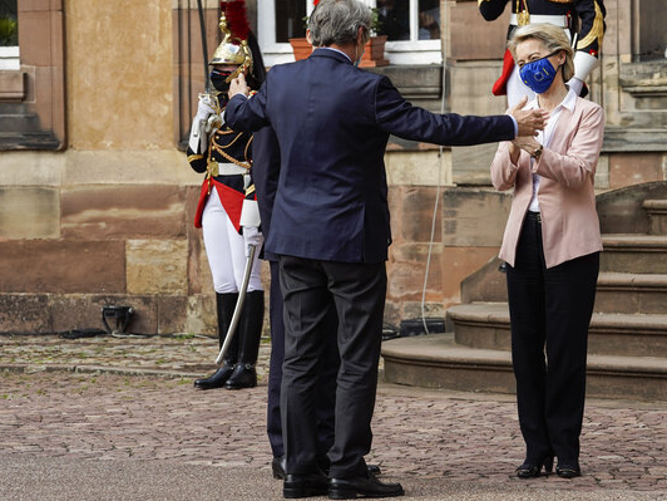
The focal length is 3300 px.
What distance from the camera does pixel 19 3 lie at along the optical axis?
83.2ft

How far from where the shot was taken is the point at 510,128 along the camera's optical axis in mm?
11681

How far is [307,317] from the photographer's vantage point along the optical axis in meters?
11.8

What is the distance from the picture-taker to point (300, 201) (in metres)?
11.6

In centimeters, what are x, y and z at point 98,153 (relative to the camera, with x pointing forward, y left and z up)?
(2519, 179, 74)

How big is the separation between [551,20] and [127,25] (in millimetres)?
7945

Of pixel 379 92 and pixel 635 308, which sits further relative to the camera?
pixel 635 308

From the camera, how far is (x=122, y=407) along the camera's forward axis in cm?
1708

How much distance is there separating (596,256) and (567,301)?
231 millimetres

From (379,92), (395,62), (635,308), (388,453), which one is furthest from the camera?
(395,62)

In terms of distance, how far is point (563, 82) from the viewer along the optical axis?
12873 mm

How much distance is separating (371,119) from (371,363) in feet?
2.84

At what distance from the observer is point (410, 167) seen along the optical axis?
945 inches

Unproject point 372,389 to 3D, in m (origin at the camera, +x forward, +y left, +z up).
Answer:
(11.68, -0.14, -0.49)

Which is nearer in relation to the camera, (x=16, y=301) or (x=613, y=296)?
(x=613, y=296)

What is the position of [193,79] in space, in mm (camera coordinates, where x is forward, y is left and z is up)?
(24696, 1047, 1277)

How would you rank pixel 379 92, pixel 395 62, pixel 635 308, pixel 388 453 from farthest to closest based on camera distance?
pixel 395 62, pixel 635 308, pixel 388 453, pixel 379 92

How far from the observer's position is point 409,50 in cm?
2477

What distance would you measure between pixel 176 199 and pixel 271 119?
1309 centimetres

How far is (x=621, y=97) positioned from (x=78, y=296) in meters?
5.05

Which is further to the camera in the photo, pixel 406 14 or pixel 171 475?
pixel 406 14

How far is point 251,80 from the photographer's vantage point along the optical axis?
1753cm

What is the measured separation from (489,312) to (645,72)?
14.0 feet
